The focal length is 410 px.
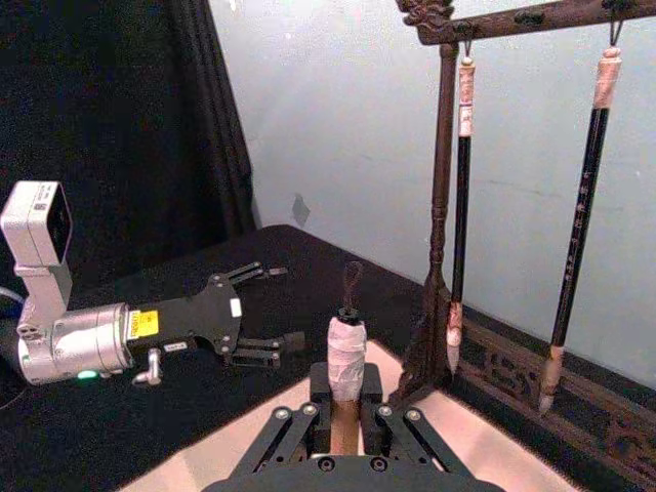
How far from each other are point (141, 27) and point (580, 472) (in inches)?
37.60

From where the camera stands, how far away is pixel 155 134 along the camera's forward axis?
2.771 ft

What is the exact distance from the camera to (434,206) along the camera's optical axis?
32.8cm

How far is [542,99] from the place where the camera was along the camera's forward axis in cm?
38.8

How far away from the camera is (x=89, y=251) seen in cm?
81.3

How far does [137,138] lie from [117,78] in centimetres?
11.7

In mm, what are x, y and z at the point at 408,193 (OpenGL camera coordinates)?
(118, 76, -578)

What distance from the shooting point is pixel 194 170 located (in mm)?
918

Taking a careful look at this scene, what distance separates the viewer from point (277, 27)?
68.5 centimetres

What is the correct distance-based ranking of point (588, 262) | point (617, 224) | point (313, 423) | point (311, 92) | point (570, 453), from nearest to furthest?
point (313, 423)
point (570, 453)
point (617, 224)
point (588, 262)
point (311, 92)

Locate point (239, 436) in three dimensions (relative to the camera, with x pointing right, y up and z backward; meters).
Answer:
(-0.085, -0.187, -0.396)

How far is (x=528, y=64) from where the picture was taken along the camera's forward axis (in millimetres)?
387

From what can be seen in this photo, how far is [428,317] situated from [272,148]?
584mm

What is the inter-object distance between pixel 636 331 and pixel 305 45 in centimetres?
58.3

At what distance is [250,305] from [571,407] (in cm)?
42.8

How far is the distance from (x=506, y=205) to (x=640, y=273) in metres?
0.14

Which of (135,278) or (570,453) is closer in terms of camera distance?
(570,453)

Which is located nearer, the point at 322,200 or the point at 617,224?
the point at 617,224

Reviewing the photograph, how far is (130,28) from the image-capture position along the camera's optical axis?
774 mm

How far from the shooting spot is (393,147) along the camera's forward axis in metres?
0.57

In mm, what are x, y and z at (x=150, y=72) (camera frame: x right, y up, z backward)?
(-356, 354, -813)

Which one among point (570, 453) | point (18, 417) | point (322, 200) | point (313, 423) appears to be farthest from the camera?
point (322, 200)

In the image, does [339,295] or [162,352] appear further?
[339,295]
